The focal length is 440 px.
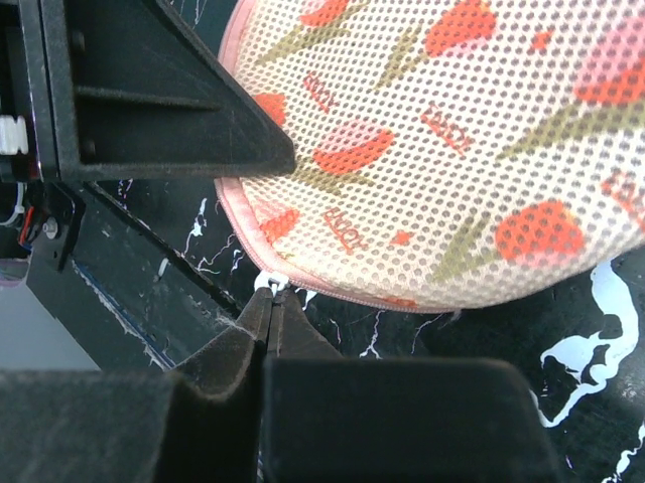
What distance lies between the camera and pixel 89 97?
121 mm

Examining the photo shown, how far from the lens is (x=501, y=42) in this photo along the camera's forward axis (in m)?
0.14

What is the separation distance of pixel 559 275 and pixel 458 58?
0.07 m

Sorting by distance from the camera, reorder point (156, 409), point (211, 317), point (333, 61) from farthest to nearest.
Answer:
1. point (211, 317)
2. point (333, 61)
3. point (156, 409)

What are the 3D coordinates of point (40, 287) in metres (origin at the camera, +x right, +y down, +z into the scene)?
(-0.264, 0.043, 0.391)

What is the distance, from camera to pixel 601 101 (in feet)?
0.39

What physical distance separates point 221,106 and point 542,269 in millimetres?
111

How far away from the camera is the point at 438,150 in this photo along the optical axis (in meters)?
0.14

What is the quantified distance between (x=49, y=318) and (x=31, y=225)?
0.09 metres

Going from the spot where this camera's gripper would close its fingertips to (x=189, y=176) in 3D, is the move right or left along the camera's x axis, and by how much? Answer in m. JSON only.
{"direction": "left", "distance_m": 0.028}

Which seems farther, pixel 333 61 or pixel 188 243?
pixel 188 243

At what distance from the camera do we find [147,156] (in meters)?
0.14

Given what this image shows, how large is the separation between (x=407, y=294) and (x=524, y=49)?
0.263 ft

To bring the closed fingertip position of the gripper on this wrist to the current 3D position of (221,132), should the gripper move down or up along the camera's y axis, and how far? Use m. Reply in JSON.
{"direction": "up", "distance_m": 0.057}

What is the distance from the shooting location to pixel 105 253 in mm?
342

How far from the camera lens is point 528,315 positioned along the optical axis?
0.607ft

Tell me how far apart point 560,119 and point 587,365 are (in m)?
0.10

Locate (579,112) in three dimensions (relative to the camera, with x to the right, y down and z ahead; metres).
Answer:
(0.069, -0.035, 0.121)

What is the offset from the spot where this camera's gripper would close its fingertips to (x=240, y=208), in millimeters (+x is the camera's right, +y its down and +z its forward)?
(-13, -31, 8)

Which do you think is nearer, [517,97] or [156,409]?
[156,409]

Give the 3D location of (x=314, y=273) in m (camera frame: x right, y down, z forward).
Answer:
(-0.003, 0.010, 0.142)

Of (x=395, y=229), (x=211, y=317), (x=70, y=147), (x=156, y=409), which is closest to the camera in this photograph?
(x=156, y=409)

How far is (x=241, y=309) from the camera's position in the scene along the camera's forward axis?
10.57 inches

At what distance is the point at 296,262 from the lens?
14.5 centimetres

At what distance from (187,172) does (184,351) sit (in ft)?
0.61

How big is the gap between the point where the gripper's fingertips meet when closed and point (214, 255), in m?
0.14

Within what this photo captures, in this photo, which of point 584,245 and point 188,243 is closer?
point 584,245
